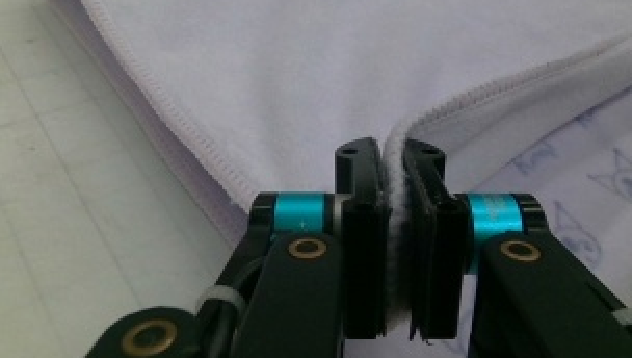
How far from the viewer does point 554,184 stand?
0.18 meters

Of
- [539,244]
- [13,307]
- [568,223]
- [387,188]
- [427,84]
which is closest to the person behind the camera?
[539,244]

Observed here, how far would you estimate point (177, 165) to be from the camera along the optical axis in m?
0.15

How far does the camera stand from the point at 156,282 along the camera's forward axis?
0.14 m

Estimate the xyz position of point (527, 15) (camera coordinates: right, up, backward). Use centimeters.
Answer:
(12.5, 9.6, -25.5)

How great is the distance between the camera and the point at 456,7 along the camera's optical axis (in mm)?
246

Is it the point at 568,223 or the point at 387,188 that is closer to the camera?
the point at 387,188

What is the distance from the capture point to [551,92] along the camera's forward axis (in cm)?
18.3

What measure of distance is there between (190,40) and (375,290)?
14.8cm

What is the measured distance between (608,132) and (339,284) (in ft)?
0.64

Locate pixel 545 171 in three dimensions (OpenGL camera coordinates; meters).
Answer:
(0.095, 0.003, -0.181)

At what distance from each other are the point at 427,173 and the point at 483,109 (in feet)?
0.29

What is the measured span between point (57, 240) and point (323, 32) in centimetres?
13.8

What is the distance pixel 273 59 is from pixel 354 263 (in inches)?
5.15

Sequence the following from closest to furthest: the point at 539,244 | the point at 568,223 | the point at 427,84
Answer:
the point at 539,244, the point at 568,223, the point at 427,84

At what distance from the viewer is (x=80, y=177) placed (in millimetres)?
155

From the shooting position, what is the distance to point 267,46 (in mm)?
197

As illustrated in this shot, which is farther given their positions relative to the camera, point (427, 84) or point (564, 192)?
point (427, 84)

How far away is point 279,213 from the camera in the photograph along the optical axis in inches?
3.34

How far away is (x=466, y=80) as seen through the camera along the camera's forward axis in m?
0.20

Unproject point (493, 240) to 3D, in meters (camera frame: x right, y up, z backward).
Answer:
(0.029, -0.010, -0.073)

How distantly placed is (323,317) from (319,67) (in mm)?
150

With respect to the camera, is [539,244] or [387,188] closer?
[539,244]
